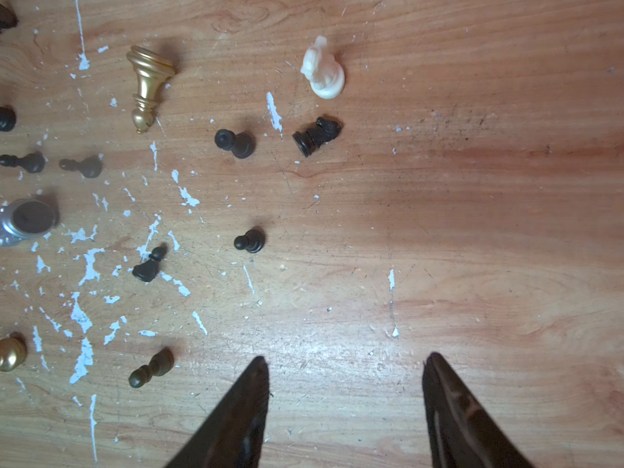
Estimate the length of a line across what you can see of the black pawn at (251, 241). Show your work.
Real span ≈ 2.2 cm
Edge pixels: (237, 249), (264, 235)
Span in the image = sqrt((264 - 237)^2 + (249 - 235)^2) = 30 px
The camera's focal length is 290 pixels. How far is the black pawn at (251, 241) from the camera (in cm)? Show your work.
Depth = focal length * real span / span in the image = 290 * 2.2 / 30 = 21.3 cm
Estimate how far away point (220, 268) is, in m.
0.215
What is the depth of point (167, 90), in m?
0.224
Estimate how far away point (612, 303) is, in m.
0.174
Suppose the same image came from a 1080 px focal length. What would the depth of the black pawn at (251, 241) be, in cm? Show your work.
Depth = focal length * real span / span in the image = 1080 * 2.2 / 30 = 79.2 cm
